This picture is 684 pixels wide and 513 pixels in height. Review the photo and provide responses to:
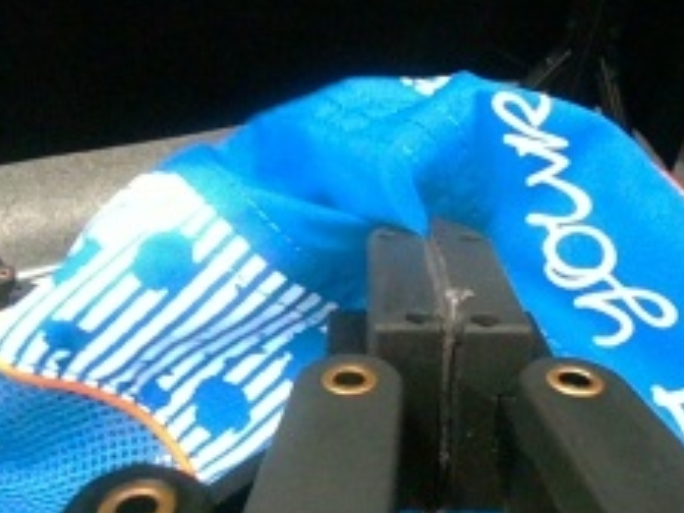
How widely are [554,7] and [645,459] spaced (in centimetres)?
148.5

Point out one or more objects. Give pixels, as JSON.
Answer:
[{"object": "cap", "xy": [609, 261]}]

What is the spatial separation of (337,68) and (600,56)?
23.25 inches

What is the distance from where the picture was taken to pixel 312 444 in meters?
0.06

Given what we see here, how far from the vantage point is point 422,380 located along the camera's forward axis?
0.272 ft

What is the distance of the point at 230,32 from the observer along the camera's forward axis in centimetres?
110.0

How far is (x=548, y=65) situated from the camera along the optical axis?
1.45 m

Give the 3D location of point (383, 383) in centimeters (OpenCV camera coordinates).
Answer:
(0.5, 1.4, 7.3)

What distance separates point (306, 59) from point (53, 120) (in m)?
0.44

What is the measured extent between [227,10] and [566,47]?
29.88 inches

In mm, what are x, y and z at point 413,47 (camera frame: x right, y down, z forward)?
(141, -411, 1294)

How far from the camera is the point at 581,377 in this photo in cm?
7.4

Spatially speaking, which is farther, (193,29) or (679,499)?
(193,29)

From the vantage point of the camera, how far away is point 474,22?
1320 millimetres

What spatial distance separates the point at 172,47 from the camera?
3.518 ft

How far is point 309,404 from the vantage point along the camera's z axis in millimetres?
69

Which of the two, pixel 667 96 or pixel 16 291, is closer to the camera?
pixel 16 291

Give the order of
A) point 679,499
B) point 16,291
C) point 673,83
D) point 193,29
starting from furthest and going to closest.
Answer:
point 673,83 → point 193,29 → point 16,291 → point 679,499
